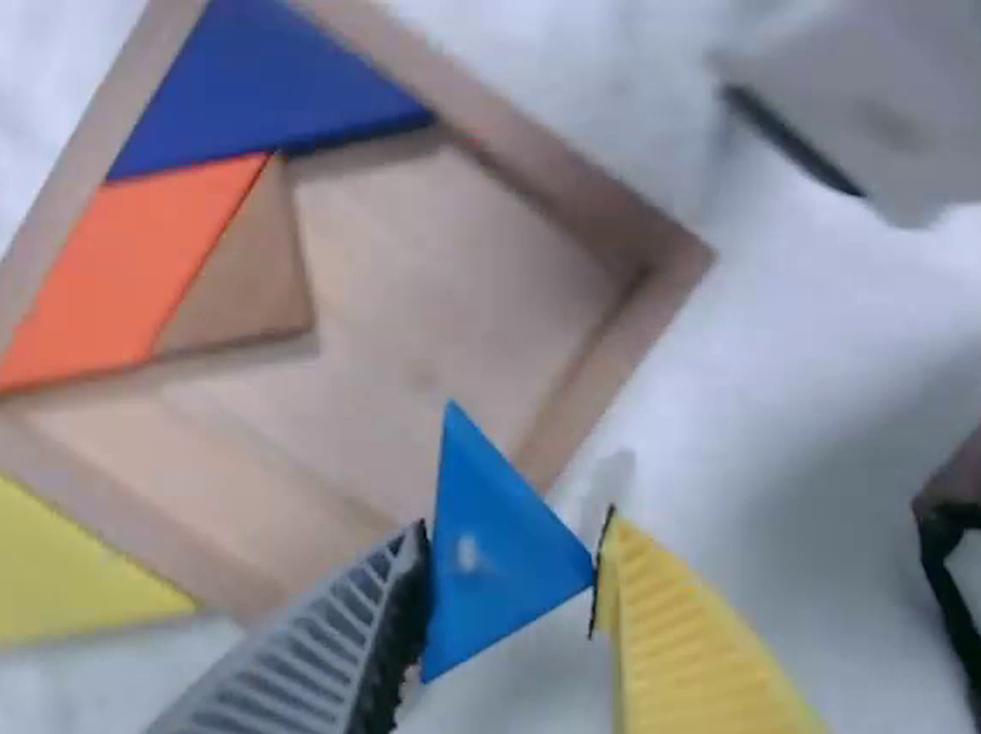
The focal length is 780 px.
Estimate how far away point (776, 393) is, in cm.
16.8
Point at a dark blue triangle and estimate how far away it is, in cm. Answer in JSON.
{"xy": [257, 87], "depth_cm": 15.6}
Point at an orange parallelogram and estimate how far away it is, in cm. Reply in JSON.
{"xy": [118, 266], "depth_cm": 16.3}
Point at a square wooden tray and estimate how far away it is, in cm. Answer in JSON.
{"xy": [630, 328], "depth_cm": 16.1}
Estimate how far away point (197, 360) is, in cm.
17.3
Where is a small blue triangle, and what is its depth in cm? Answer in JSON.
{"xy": [487, 516], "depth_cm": 11.7}
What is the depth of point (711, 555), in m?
0.17
